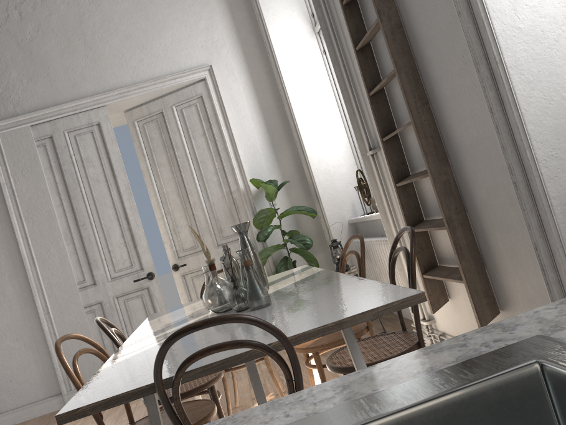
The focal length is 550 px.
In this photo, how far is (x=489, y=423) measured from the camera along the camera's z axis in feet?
1.21

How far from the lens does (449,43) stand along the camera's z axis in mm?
2228

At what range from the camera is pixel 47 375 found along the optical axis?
547cm

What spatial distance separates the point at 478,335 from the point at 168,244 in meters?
5.76

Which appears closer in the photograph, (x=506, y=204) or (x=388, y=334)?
(x=506, y=204)

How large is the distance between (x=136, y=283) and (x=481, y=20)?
4520 mm

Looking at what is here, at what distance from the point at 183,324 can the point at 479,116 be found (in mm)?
1605

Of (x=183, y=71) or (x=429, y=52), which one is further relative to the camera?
(x=183, y=71)

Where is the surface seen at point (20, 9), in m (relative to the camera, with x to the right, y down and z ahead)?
(-2.71, -2.09, 5.64)

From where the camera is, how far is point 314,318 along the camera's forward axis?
175 centimetres

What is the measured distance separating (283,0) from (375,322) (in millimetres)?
3314

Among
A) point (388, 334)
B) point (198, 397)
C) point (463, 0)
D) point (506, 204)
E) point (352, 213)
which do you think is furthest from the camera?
point (352, 213)

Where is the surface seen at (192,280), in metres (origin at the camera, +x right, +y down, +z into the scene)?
(-0.99, 0.75, 6.05)

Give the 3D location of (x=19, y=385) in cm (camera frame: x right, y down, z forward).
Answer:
(-260, 171, 543)

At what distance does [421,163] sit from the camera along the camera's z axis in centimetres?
285

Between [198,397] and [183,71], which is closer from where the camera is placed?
[198,397]

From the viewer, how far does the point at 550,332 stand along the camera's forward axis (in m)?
0.45

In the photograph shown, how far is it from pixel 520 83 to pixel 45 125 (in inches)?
195

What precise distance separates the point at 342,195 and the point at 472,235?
3.08 meters

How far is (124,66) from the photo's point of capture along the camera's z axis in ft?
18.8

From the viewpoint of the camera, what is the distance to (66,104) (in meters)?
5.60

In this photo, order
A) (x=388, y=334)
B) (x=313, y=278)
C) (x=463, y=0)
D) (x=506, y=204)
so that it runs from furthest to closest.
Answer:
(x=313, y=278), (x=388, y=334), (x=506, y=204), (x=463, y=0)

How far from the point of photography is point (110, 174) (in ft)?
18.7
